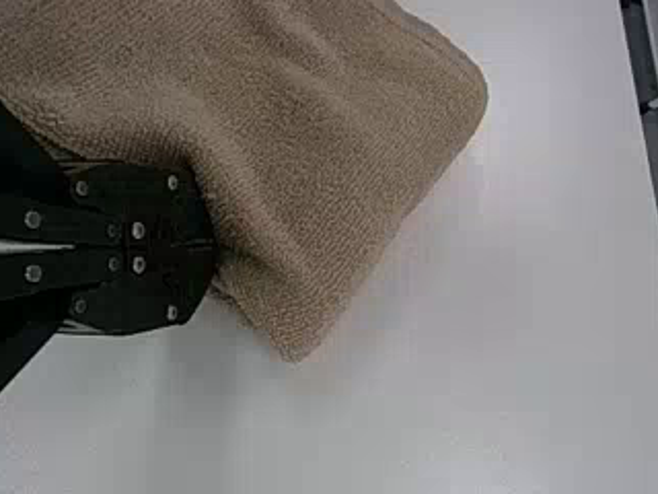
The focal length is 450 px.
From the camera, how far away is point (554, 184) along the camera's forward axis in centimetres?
28.0

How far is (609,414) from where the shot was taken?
9.64 inches

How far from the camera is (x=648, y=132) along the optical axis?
5.260 ft

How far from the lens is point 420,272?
0.770 feet

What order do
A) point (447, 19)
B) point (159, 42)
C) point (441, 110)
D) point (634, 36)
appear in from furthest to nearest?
point (634, 36) > point (447, 19) > point (441, 110) > point (159, 42)

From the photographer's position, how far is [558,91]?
30.5 centimetres

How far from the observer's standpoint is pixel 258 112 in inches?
8.16

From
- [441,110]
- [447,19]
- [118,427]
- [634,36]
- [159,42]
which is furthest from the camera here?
[634,36]

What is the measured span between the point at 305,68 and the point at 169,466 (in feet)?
0.604

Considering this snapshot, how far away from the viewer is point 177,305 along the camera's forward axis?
17.3 cm

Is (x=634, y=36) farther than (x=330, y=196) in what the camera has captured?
Yes

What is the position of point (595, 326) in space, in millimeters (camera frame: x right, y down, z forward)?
(162, 48, 259)

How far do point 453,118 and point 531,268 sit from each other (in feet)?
0.334

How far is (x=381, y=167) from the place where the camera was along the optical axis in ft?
0.672

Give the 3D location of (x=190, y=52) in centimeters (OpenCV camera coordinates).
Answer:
(-6.3, -8.9, 20.8)

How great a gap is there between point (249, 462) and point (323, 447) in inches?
1.26

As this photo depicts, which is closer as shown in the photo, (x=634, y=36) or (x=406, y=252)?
(x=406, y=252)

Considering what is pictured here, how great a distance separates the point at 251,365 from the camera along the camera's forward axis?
0.199 metres

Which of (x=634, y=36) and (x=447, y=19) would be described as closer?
(x=447, y=19)

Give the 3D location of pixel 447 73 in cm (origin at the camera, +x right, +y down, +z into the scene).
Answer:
(6.3, -9.3, 23.2)

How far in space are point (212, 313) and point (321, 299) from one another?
5.0 centimetres

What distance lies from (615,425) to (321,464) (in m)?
0.176
